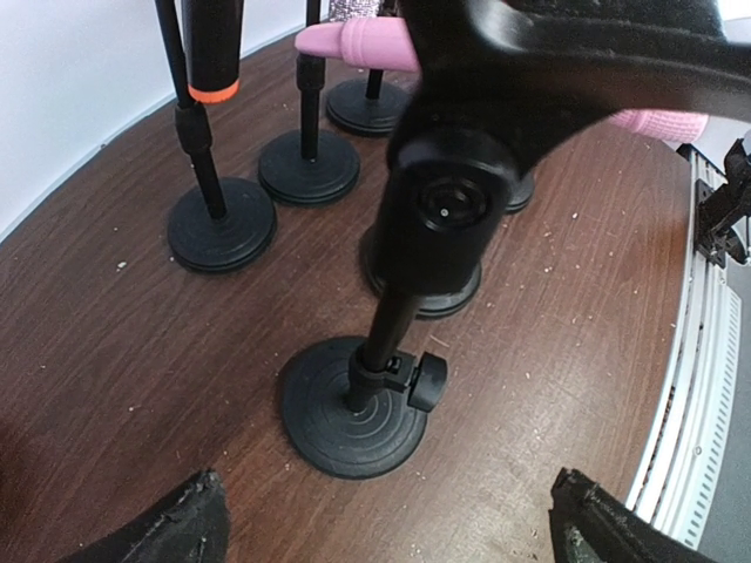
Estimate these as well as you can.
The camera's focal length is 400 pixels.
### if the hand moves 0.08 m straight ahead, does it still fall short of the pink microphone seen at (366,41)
yes

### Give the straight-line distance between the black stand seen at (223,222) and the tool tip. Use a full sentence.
The Euclidean distance from the gripper fingertips to the black stand seen at (223,222) is 0.314 m.

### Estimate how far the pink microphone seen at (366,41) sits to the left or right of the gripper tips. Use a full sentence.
For the fingers to line up with the pink microphone seen at (366,41), the hand should shift 0.013 m to the left.

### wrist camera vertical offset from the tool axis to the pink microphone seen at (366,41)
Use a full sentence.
Measured in the wrist cam image, the pink microphone seen at (366,41)'s vertical distance from the end effector's aim line is 0.135 m up.

